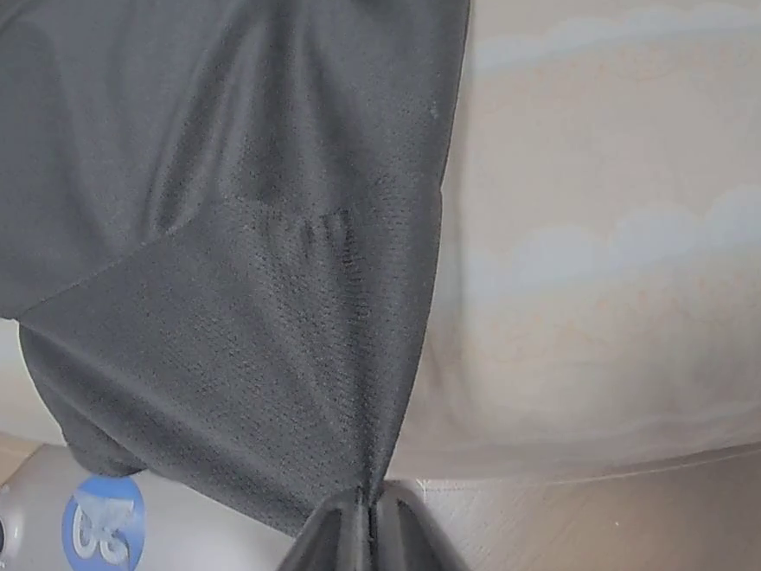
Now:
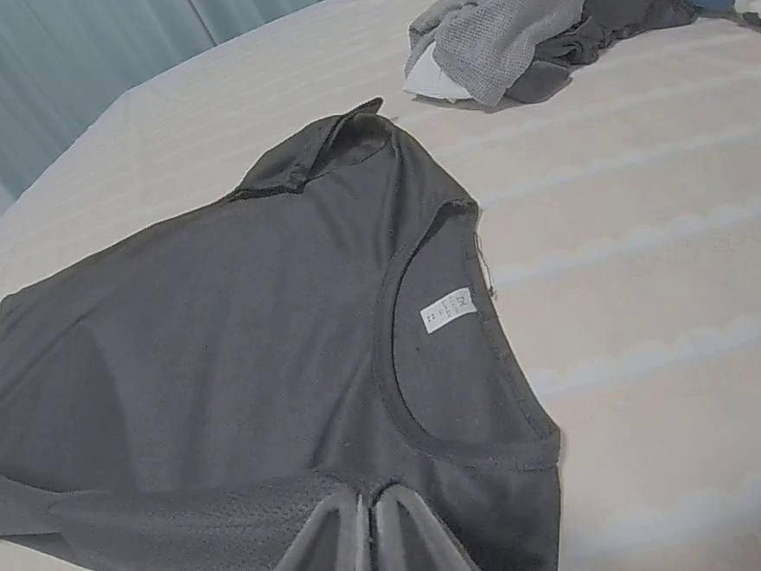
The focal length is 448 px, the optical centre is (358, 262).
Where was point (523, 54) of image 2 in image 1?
out of view
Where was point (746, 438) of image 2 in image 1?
out of view
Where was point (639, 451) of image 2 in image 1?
out of view
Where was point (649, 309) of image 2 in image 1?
out of view
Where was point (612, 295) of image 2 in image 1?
out of view
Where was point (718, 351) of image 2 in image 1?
out of view
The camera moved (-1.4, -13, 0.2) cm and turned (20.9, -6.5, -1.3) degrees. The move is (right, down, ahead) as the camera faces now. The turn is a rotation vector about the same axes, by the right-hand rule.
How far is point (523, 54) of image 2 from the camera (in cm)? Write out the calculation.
Same point in image 1: out of view, so can't triangulate
Depth ≈ 35.9 cm
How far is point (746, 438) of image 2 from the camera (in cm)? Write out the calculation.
Same point in image 1: out of view, so can't triangulate
Depth ≈ 14.6 cm
